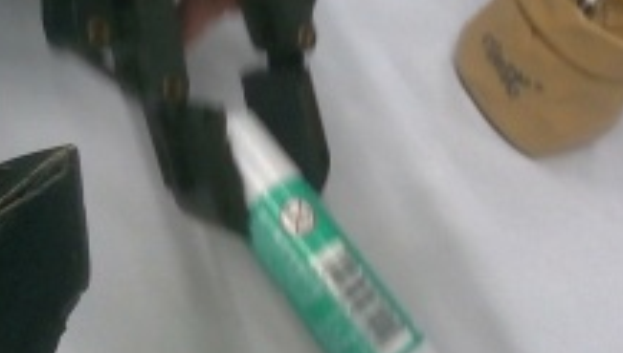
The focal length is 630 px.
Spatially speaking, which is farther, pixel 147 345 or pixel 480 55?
pixel 480 55

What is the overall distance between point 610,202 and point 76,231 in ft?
0.873

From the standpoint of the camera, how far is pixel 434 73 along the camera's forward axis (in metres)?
0.311

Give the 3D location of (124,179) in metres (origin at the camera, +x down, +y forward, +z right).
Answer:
(0.001, 0.239, -0.071)

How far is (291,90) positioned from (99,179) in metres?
0.096

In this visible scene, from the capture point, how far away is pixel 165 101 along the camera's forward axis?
0.516 ft

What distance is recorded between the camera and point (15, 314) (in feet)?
0.237

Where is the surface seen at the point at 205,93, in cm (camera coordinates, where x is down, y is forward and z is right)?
(-3.6, 27.0, -4.6)

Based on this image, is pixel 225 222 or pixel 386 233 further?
pixel 386 233

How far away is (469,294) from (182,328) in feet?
0.359

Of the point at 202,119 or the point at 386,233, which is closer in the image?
the point at 202,119

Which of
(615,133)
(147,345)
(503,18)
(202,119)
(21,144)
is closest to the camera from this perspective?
(202,119)

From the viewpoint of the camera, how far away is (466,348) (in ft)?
0.762

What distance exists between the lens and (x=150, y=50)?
14.9cm

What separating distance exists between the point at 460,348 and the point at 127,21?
0.537 feet

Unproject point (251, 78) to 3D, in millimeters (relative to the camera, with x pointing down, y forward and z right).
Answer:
(-29, 187, -18)

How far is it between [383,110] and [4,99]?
0.526 feet

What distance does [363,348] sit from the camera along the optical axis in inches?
6.34

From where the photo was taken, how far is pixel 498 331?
0.239 meters

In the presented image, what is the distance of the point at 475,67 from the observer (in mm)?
293

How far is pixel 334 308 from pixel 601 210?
0.579 feet

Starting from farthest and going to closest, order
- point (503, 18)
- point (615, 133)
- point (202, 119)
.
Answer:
point (615, 133)
point (503, 18)
point (202, 119)

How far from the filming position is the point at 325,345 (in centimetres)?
16.5
